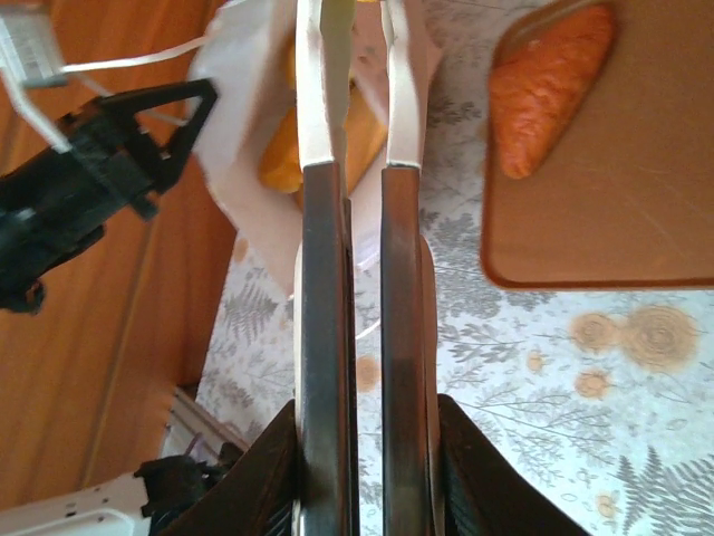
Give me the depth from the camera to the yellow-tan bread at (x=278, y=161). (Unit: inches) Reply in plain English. The distance from the camera to the yellow-tan bread at (x=278, y=161) is 17.1 inches.
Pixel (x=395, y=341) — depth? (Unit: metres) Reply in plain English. Pixel (x=395, y=341) has a depth from the camera of 0.077 metres.
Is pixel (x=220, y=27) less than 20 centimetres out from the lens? no
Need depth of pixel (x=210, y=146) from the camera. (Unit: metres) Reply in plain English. Pixel (x=210, y=146) lies at roughly 0.341 metres from the camera.
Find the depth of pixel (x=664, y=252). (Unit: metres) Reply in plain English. Pixel (x=664, y=252) appears at a camera distance of 0.300 metres.
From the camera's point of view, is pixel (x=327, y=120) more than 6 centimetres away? yes
